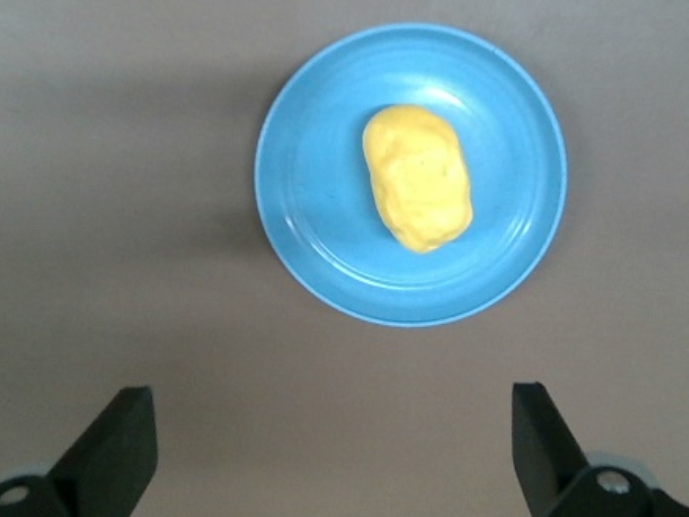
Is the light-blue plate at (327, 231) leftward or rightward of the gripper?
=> Left
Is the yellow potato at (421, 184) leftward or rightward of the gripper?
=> Right
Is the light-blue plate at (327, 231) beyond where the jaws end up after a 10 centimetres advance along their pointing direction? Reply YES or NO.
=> YES
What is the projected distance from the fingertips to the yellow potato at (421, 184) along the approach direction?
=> About 19 centimetres
